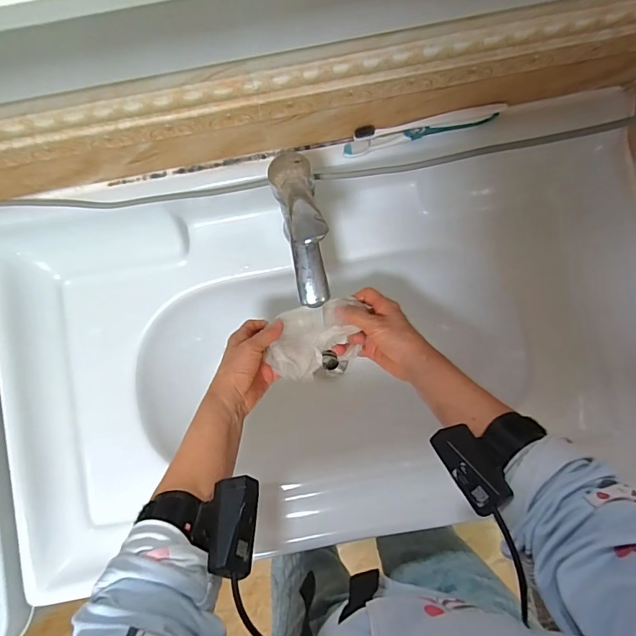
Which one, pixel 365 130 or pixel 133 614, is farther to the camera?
pixel 365 130

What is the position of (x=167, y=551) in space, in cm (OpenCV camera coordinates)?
(-10.8, 16.8, 31.7)

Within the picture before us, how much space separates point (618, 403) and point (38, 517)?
73.4 centimetres

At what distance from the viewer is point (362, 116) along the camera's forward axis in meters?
0.485

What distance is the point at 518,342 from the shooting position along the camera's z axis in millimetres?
605

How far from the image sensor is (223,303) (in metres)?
0.637

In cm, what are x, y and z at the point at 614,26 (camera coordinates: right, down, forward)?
(27.2, -26.8, 40.4)

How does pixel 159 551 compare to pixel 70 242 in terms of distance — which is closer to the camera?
pixel 159 551

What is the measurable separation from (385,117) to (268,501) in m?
0.482

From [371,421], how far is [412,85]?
0.492 metres

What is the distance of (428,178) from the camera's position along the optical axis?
0.597m

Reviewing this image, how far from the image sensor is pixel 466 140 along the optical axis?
53.5 cm

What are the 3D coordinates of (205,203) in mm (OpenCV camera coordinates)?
(-151, -154, 591)

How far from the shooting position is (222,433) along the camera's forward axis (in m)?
0.427

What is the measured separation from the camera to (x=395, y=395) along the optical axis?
710 millimetres

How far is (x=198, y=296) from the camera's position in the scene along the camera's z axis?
0.621 m

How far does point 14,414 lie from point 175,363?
20.0 centimetres

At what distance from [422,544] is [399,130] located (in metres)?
0.596

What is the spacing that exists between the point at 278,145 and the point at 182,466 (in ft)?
1.204

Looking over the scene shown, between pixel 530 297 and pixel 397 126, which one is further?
pixel 530 297

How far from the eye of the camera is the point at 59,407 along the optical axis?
0.577m

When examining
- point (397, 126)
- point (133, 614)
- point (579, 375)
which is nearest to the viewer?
point (133, 614)

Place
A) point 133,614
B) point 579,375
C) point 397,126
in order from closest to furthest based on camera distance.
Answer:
point 133,614 < point 397,126 < point 579,375
